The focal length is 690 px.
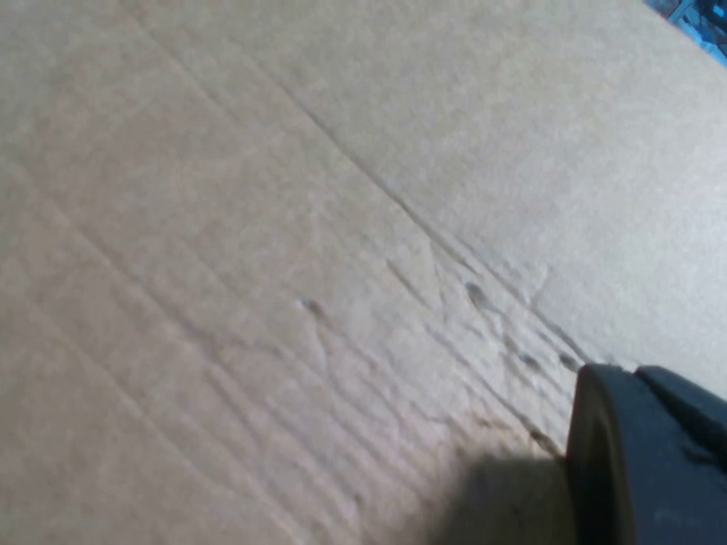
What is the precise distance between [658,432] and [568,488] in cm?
2.6

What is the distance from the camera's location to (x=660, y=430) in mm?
95

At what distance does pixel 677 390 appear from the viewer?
0.10 m

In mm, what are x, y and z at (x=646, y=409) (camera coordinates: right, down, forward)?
(41, 19, 101)

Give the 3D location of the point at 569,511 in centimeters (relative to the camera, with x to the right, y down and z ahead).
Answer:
(3.3, 3.8, 11.3)

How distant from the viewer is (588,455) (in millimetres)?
103

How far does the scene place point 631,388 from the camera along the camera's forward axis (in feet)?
0.36

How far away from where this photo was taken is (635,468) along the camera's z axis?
84 mm

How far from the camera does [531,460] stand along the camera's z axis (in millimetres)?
118

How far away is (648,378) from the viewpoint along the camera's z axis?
0.356 feet

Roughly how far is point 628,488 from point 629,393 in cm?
2.8

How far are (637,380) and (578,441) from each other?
15 millimetres

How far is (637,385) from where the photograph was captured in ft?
0.37

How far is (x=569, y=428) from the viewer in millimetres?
119

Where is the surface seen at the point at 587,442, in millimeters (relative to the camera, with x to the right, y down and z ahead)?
(33, 25, 104)
